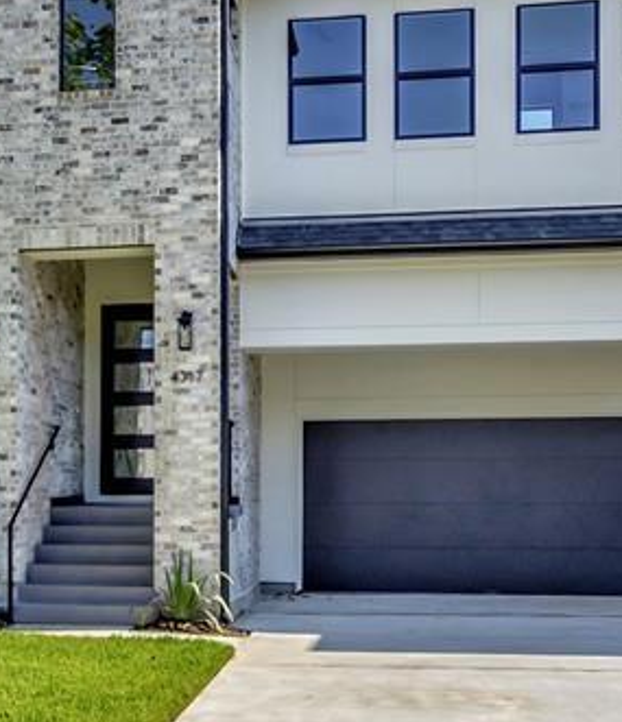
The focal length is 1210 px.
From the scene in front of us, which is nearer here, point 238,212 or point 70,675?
point 70,675

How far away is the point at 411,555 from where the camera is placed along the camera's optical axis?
1410cm

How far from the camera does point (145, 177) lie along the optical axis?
11.8 metres

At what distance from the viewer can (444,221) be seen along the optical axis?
1286 centimetres

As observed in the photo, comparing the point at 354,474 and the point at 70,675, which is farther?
the point at 354,474

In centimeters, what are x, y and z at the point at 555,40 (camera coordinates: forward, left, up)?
(1316, -262, 346)

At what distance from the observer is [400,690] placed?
809 cm

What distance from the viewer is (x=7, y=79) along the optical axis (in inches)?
474

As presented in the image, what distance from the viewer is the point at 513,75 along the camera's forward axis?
13115mm

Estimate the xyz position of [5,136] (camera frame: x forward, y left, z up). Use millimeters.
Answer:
(12021, 3086, 2272)

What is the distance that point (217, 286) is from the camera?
11.7 metres

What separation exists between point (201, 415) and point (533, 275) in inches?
147

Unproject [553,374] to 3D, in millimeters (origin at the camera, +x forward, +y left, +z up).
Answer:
(13967, -2744, -143)

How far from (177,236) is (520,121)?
4.06m

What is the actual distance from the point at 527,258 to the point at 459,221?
84cm

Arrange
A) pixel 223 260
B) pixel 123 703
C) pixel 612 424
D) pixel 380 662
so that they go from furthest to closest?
pixel 612 424
pixel 223 260
pixel 380 662
pixel 123 703

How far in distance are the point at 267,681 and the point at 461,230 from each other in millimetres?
5832

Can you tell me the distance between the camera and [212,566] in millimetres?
11410

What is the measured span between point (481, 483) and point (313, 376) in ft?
7.51

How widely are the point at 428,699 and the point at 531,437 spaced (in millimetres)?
6623

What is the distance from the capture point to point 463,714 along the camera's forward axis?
7395 mm

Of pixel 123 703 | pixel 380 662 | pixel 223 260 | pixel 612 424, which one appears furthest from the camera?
pixel 612 424

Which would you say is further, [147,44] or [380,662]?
[147,44]
